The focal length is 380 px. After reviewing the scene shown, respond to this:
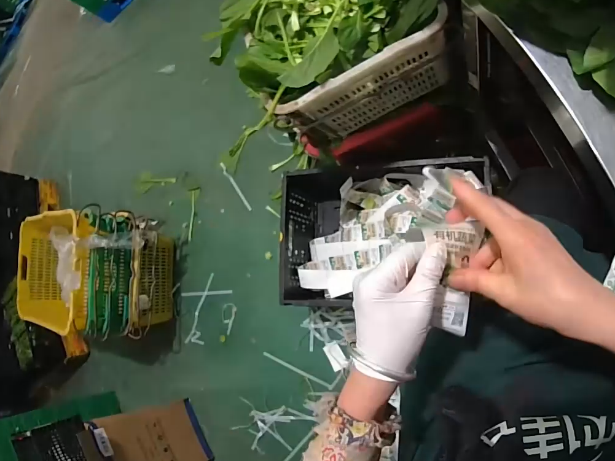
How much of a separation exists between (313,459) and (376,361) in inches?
4.59

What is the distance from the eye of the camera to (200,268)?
1.50m

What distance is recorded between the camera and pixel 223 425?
4.639ft

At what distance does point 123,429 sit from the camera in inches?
44.69

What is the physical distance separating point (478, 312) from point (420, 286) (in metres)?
0.15

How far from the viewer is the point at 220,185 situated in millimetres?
1502

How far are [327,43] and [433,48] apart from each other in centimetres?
21.8

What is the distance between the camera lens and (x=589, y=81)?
0.30 m

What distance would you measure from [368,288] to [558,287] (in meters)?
0.13

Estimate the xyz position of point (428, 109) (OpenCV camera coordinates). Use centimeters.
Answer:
(30.6, -32.1, 91.6)

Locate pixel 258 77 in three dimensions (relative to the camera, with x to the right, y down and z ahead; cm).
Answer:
(-10.9, -30.8, 72.1)

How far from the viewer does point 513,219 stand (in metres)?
0.24

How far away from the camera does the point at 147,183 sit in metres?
1.71

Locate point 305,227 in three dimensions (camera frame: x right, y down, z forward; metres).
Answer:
(-0.006, -0.010, 1.235)

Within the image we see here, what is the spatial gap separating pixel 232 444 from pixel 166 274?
75.9 centimetres

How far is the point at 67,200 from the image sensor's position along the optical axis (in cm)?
214.9

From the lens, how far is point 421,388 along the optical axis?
14.25 inches

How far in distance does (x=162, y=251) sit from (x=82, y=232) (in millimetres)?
416
